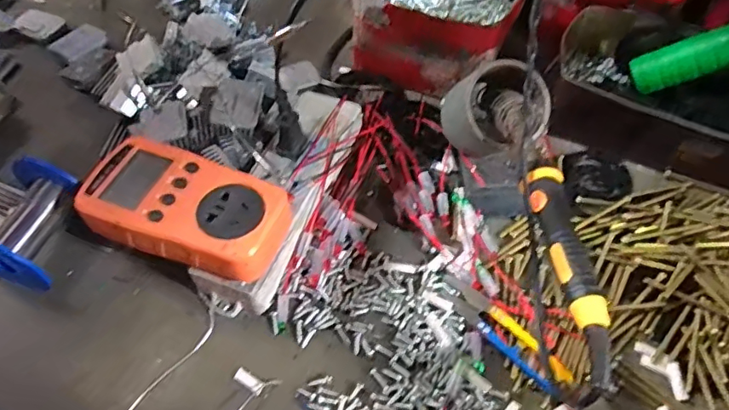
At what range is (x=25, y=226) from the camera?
351 millimetres

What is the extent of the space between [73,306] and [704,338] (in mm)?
418

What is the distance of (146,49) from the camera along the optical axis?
438mm

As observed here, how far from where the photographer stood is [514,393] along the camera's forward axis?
0.33 metres

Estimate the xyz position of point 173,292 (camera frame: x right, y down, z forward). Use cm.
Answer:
(-13.3, 6.1, 37.1)

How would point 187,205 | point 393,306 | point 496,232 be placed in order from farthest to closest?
point 496,232 > point 393,306 > point 187,205

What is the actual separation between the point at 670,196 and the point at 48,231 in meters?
0.46

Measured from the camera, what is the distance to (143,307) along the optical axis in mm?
362

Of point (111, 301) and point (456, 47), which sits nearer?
point (111, 301)

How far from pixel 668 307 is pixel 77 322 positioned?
39.6cm

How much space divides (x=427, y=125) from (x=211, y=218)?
0.21 m

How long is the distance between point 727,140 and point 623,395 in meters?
0.21

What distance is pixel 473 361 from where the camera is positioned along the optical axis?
0.34 metres

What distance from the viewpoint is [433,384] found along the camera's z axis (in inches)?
13.19

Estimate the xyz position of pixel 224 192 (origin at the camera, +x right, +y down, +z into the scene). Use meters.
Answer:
(-0.088, -0.008, 0.338)

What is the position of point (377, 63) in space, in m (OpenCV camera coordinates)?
(0.012, -0.127, 0.480)

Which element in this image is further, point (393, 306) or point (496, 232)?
point (496, 232)

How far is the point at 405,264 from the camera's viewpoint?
38.5 cm

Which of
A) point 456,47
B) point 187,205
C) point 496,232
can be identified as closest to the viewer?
point 187,205

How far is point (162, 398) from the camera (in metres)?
0.33

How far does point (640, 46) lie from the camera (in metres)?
0.48

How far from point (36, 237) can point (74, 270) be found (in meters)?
0.04

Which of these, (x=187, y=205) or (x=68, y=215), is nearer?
(x=187, y=205)
